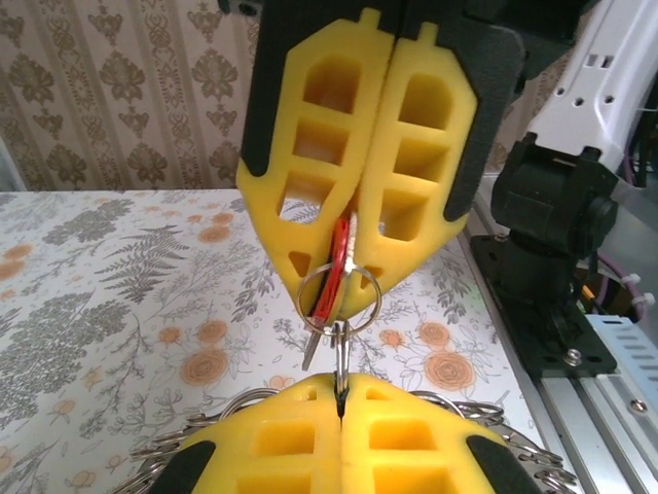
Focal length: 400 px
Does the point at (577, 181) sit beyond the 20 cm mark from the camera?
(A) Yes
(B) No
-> A
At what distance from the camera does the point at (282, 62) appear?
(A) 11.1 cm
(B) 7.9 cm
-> B
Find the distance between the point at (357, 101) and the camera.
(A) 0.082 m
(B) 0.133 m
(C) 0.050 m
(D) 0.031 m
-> A
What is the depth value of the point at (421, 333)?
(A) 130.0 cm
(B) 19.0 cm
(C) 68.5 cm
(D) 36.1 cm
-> D
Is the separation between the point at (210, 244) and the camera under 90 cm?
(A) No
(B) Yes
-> B
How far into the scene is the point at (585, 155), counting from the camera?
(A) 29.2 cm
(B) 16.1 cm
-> A
